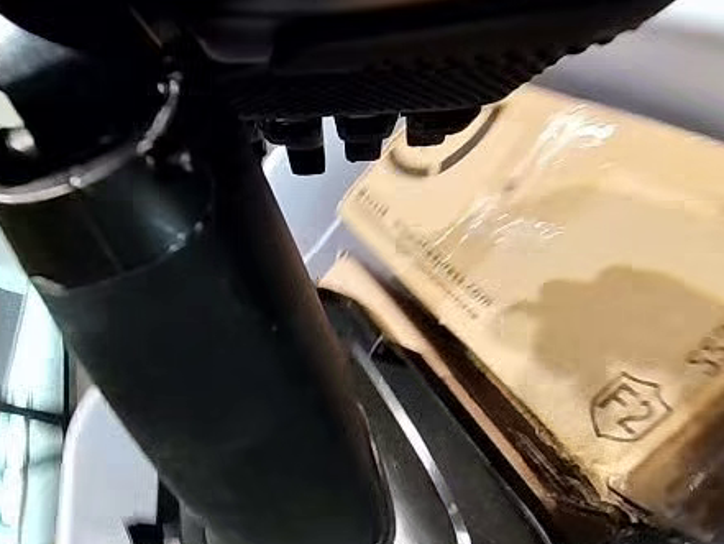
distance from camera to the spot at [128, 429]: 7.8 cm
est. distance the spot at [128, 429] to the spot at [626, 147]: 26.1 cm
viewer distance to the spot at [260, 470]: 8.0 cm
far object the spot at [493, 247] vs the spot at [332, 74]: The spot at [493, 247]
